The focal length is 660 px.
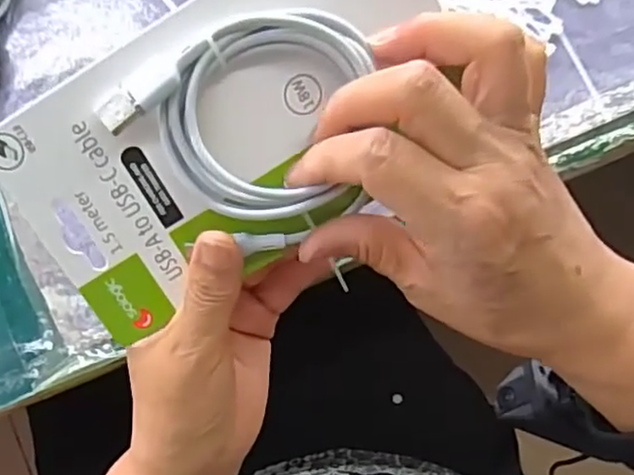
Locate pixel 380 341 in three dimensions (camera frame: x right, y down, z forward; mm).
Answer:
(46, 80, 494)

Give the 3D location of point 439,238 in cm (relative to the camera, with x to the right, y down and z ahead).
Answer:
(4.1, 0.2, 23.5)

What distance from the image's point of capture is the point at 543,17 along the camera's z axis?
1.357ft

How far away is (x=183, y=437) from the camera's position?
264 millimetres

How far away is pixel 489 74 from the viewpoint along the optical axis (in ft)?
0.796

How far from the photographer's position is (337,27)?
0.843 ft

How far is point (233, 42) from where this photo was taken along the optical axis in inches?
9.81

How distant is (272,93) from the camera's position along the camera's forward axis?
26.4 centimetres

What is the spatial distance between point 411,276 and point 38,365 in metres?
0.230

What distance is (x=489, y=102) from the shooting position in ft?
0.806

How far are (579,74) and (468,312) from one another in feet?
0.691

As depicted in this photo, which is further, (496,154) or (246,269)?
(246,269)

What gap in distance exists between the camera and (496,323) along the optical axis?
0.259 meters

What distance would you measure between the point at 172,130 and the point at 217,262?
0.052m

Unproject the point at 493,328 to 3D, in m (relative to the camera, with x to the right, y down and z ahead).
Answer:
(0.067, 0.037, 0.260)

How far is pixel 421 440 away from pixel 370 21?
32.6 centimetres

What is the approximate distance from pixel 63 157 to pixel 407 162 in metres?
0.129

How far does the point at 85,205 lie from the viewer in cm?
25.6

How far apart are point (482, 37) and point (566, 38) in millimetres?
197
